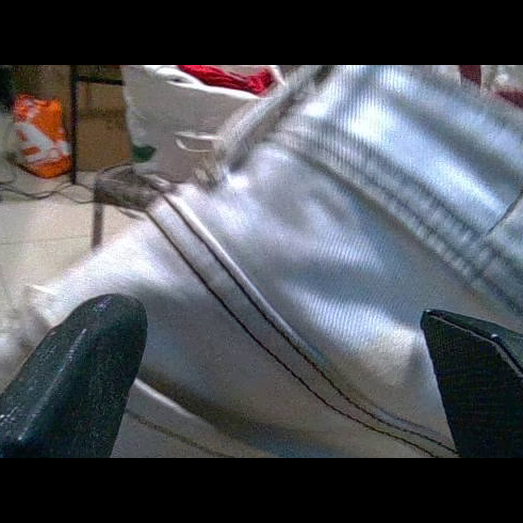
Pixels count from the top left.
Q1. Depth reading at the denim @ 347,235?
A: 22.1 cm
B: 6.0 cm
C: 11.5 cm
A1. C

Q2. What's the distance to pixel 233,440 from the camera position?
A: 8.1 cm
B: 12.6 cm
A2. B

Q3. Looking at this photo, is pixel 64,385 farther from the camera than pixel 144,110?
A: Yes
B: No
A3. B

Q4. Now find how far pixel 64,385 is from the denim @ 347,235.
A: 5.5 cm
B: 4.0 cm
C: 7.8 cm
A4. C

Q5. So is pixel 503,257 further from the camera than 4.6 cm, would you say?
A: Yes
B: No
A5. A

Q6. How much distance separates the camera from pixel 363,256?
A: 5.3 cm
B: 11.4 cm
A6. B

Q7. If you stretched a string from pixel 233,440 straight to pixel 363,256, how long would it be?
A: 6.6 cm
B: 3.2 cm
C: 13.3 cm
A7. A

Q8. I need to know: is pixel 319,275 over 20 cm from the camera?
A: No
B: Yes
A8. A

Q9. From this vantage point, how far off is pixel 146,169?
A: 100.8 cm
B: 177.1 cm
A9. A

